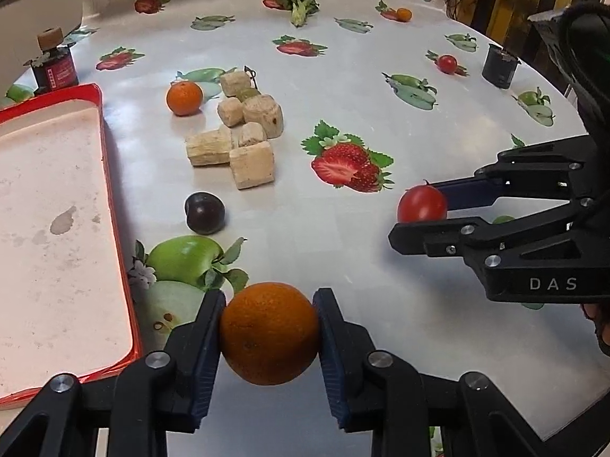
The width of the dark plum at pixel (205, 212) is 27 mm.
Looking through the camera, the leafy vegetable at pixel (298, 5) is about 520 mm away.
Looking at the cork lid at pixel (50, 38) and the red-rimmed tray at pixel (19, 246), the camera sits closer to the red-rimmed tray.
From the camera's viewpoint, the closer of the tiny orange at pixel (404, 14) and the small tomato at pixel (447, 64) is the small tomato.
